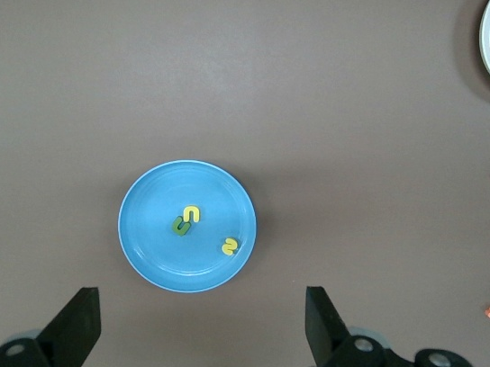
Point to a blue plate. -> (158, 250)
